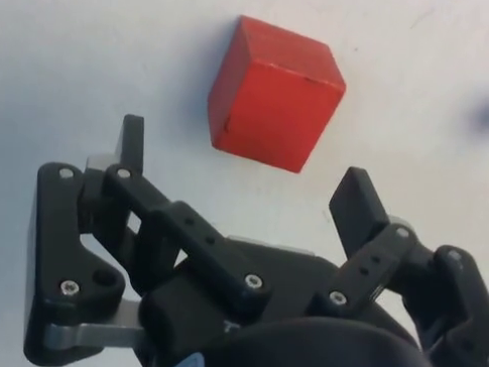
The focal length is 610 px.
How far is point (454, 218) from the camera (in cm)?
39.5
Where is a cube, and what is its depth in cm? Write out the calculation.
Pixel: (276, 93)
Endpoints: (250, 158), (300, 35)
Span in the image = √((300 - 250)² + (158 - 35)²) = 133 px
True span ≈ 6.8 cm
Distance = focal length × true span / span in the image = 610 × 6.8 / 133 = 31.2 cm
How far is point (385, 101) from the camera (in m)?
0.344
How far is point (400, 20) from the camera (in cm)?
31.4
